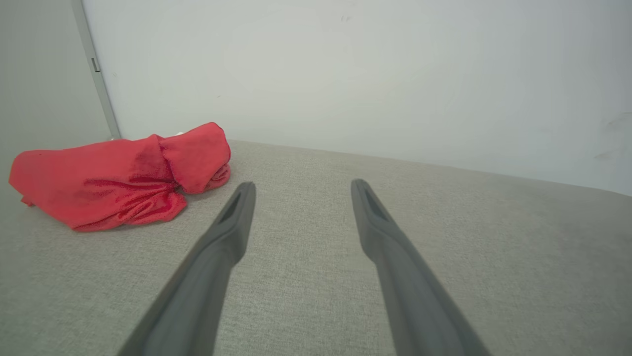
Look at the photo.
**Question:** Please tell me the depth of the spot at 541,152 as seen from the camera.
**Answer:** around 62.9 centimetres

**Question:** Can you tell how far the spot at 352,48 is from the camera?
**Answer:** around 56.5 centimetres

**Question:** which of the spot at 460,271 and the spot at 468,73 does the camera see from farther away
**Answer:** the spot at 468,73

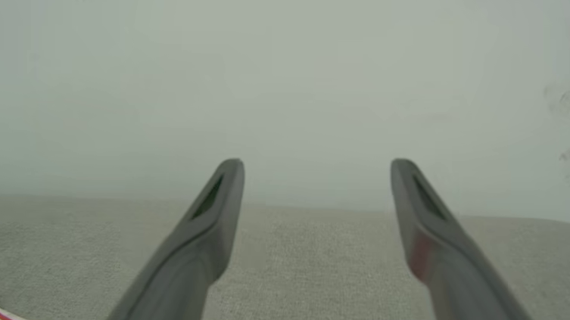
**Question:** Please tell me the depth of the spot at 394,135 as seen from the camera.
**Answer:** around 56.7 centimetres

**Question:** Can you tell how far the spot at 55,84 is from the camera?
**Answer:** around 63.4 centimetres

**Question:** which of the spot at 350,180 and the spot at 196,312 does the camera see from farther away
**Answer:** the spot at 350,180

